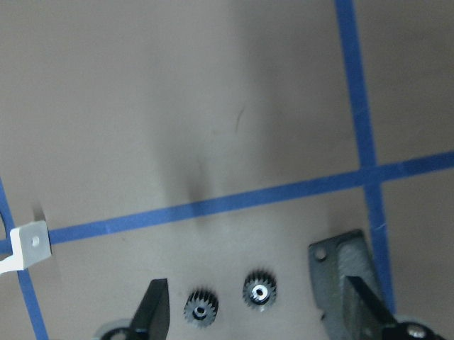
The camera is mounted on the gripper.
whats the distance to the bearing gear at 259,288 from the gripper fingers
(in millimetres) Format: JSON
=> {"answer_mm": 80}
